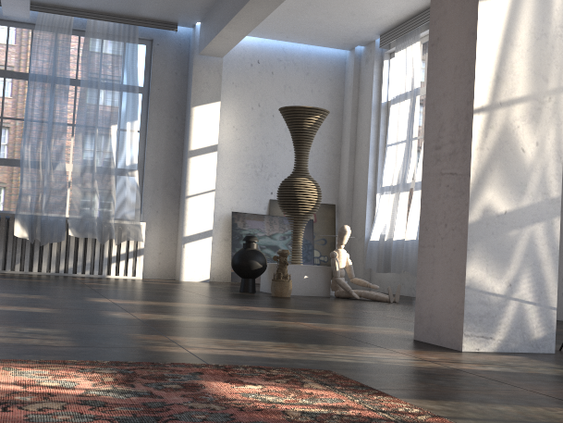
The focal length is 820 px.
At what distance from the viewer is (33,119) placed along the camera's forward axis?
12207 mm

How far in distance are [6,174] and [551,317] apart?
950cm

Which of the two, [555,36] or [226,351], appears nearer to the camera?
[226,351]

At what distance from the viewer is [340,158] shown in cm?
1379

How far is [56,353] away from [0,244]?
29.3 ft

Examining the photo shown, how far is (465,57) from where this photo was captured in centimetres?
457

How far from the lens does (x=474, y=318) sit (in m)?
4.40

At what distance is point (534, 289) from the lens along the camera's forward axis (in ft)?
14.8

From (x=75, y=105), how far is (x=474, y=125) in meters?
9.14

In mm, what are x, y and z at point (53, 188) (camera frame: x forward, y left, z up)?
(11912, 3306, 334)

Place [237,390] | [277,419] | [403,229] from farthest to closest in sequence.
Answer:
[403,229] > [237,390] > [277,419]

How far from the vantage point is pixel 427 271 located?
4806mm

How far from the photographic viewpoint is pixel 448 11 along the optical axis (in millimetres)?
4790

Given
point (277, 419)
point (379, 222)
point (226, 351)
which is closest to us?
point (277, 419)

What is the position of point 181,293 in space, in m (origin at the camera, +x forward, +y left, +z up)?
(8.73, 1.06, -0.88)

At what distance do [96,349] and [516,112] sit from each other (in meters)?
2.57

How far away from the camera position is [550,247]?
4.56 metres

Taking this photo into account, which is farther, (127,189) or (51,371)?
(127,189)

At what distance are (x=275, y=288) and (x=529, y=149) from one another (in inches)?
197

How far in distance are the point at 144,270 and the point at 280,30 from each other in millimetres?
4289

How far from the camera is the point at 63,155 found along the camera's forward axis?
39.7ft

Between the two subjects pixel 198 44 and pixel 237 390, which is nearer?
pixel 237 390

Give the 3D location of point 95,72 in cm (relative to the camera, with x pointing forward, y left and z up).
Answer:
(1239, 280, 209)
